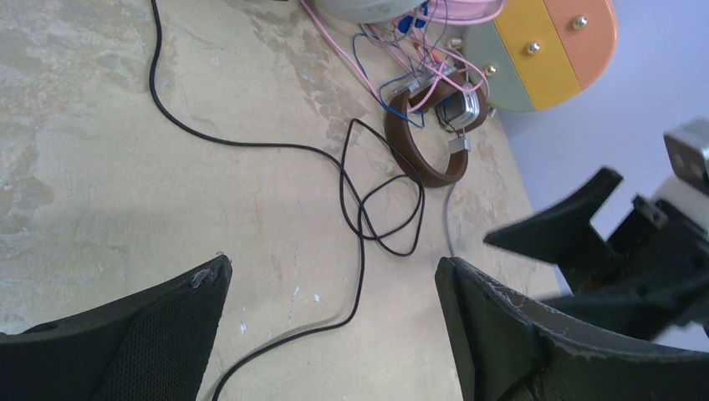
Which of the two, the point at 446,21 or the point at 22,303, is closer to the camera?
the point at 22,303

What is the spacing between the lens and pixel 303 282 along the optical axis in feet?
0.999

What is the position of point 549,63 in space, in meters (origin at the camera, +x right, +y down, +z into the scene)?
(0.335, -0.247, 0.628)

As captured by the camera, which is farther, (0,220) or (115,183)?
(115,183)

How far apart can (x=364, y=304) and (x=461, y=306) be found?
0.762ft

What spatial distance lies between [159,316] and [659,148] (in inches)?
33.23

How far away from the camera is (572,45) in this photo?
602 mm

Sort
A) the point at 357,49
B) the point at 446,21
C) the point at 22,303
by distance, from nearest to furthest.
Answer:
the point at 22,303 → the point at 446,21 → the point at 357,49

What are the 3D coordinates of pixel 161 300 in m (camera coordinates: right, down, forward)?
(-0.052, 0.025, 0.093)

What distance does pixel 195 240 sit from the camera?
25.2 cm

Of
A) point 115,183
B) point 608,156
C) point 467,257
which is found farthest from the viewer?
point 608,156

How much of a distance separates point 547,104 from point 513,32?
14.3 cm

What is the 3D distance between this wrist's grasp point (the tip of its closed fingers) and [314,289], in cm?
17.3

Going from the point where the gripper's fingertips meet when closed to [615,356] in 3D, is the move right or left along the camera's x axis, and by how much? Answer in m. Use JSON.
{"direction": "right", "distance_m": 0.045}

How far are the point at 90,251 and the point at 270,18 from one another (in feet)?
0.948

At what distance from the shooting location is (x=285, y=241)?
30.5 cm

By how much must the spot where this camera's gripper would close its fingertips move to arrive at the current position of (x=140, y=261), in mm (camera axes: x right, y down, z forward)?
(-130, 11, 75)

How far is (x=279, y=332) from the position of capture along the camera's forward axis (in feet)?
0.901

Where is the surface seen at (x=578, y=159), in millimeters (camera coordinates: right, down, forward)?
(460, -94, 749)

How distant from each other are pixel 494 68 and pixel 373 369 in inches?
22.89

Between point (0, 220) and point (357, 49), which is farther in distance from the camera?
point (357, 49)

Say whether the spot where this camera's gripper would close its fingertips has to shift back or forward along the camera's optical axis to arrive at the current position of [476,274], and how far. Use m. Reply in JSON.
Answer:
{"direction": "back", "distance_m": 0.029}

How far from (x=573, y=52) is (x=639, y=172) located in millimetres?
273

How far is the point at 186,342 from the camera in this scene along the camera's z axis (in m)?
0.106

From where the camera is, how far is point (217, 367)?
236mm

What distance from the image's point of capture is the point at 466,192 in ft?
1.894

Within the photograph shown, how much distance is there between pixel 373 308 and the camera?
353mm
